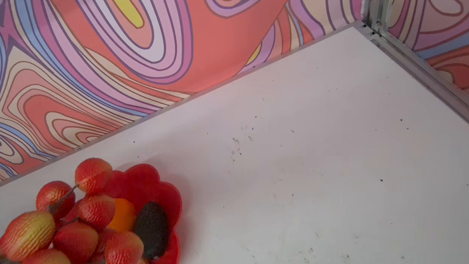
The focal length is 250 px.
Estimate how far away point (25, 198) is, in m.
0.635
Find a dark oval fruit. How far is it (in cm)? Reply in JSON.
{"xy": [152, 221], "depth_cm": 39.2}
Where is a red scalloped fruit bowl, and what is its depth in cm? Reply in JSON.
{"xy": [137, 185], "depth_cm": 47.0}
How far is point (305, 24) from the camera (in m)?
0.548
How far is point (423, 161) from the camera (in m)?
0.339
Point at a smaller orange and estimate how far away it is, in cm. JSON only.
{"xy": [125, 215], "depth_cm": 41.6}
